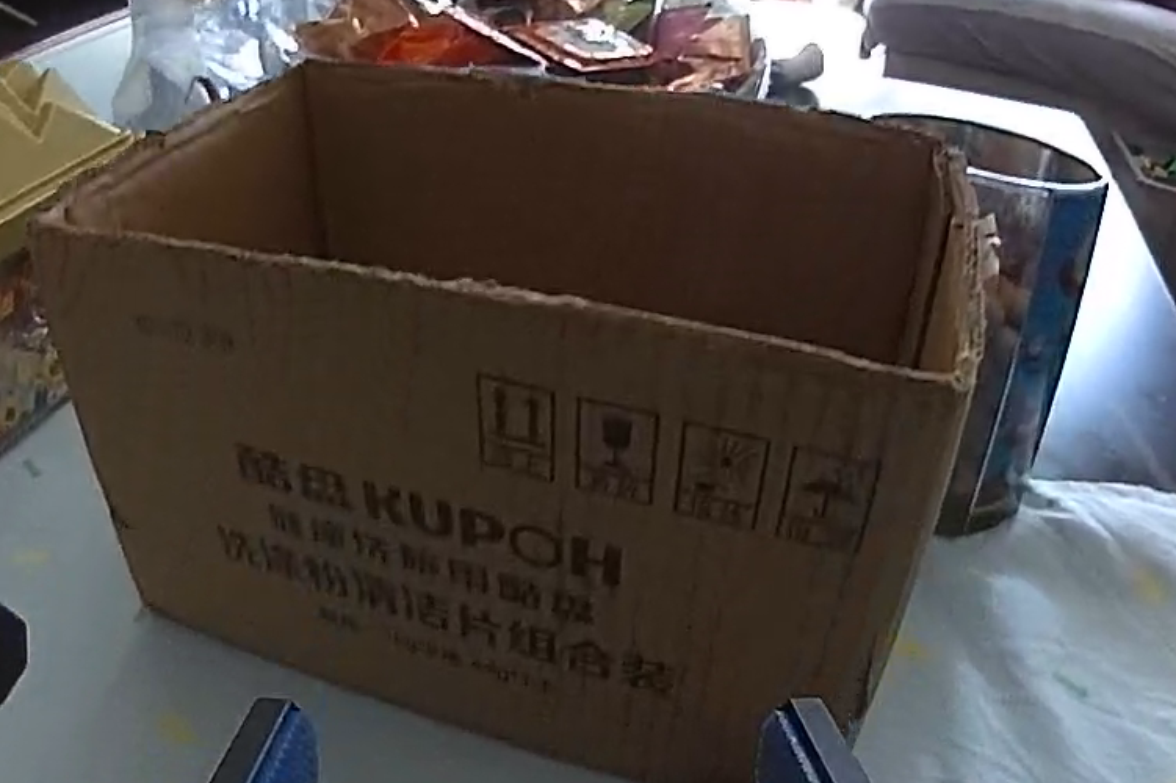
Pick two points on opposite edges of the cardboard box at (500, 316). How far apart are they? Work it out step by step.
Actual span ≈ 20.1 cm
Opposite edges: (396, 702), (563, 83)
Span in the image = √((563 - 396)² + (702 - 83)²) = 641 px
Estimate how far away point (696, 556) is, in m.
0.198
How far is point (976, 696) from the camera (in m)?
0.280
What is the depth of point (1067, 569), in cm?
32.3
